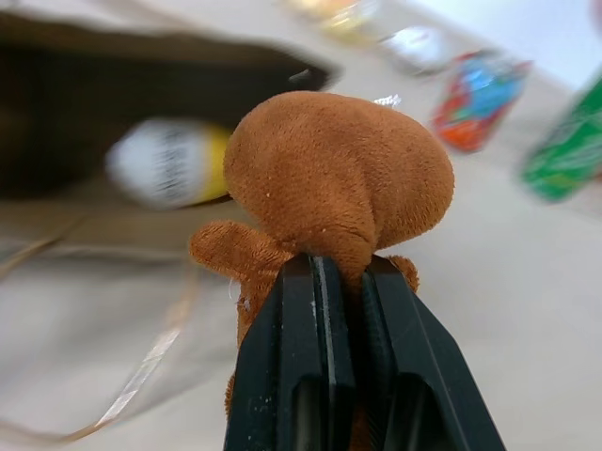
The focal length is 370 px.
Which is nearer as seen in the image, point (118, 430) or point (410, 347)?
point (410, 347)

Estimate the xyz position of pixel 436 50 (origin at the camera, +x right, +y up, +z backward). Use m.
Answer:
(0.180, 0.225, -0.468)

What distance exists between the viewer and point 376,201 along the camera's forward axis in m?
0.10

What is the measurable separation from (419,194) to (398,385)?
5.9 cm

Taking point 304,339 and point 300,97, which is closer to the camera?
point 304,339

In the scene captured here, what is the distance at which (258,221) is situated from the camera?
107 mm

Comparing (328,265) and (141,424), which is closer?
(328,265)

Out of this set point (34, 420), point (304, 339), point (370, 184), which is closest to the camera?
point (304, 339)

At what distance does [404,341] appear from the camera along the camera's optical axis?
64 millimetres

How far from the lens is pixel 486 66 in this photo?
1.120 feet

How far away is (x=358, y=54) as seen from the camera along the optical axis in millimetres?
457

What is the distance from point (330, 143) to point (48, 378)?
0.20 m

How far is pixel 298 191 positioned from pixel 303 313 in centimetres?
3.8

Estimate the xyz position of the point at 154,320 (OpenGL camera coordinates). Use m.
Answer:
(-0.084, -0.056, -0.220)

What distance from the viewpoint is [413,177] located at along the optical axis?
103 mm

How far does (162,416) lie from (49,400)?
57 millimetres

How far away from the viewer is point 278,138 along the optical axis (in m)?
0.10

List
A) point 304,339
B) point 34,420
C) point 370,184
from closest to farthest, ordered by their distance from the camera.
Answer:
1. point 304,339
2. point 370,184
3. point 34,420

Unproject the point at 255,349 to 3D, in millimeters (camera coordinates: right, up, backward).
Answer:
(-7, -22, -65)

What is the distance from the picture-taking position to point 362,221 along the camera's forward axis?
91 mm

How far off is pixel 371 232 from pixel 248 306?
0.130 ft

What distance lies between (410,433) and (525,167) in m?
0.37

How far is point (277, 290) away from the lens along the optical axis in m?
0.08
